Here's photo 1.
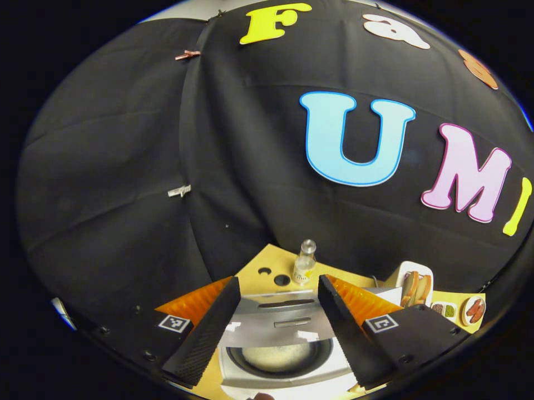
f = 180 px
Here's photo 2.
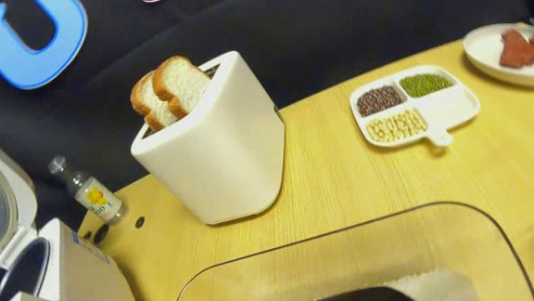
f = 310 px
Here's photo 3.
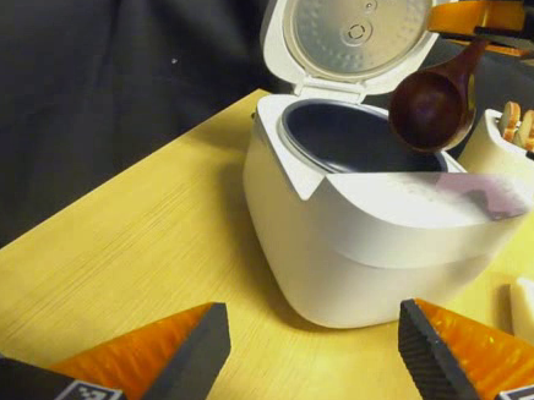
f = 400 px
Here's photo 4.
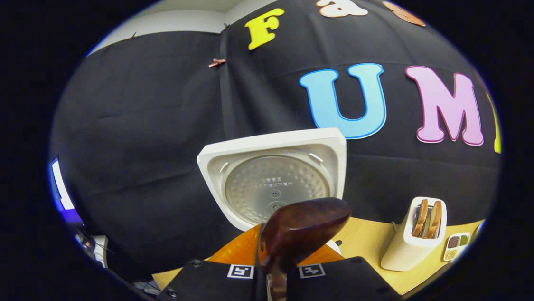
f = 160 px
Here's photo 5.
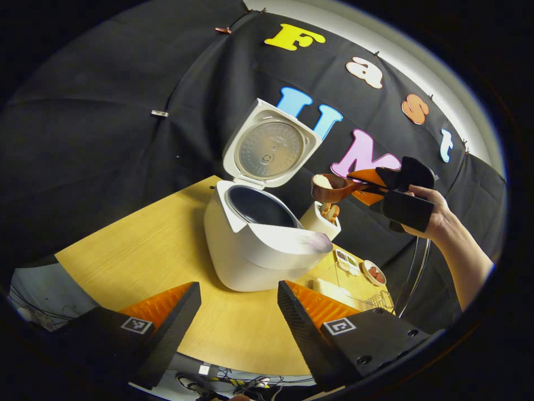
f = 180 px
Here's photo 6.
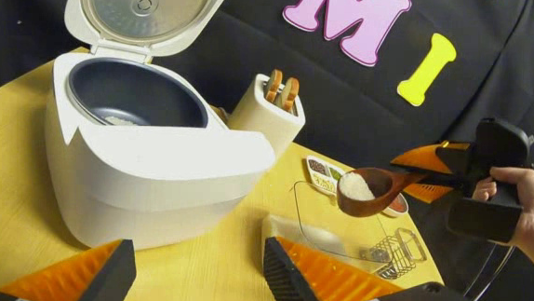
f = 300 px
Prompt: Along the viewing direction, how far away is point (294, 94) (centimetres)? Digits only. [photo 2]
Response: 62.3

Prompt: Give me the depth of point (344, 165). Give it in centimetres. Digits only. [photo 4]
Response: 20.7

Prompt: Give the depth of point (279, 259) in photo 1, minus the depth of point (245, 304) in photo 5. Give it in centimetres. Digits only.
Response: 31.3

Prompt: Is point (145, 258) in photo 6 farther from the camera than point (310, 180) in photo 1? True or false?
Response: False

